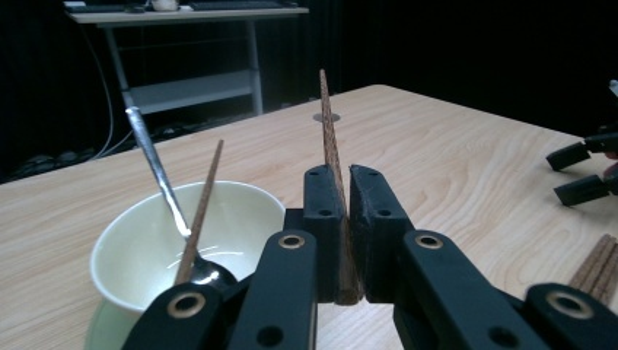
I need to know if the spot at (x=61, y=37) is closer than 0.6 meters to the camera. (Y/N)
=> N
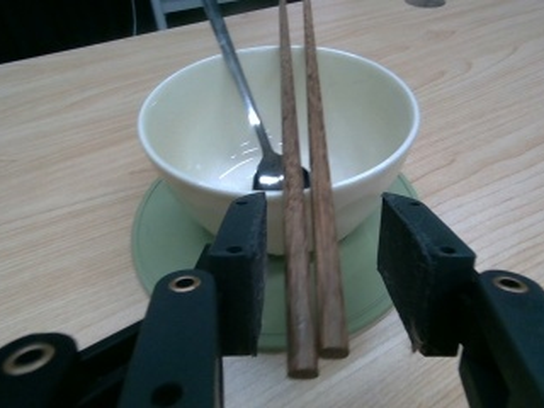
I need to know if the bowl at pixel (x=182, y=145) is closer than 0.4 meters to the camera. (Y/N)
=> Y
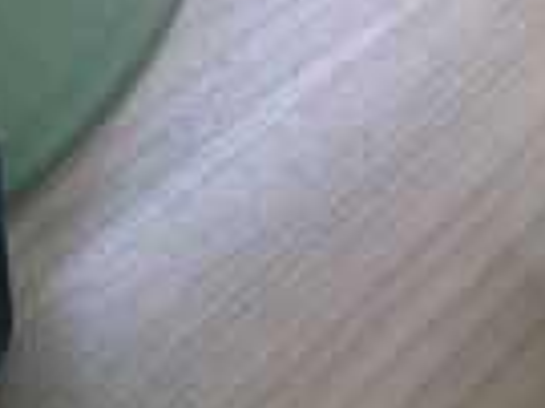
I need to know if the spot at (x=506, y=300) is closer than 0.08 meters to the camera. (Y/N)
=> N
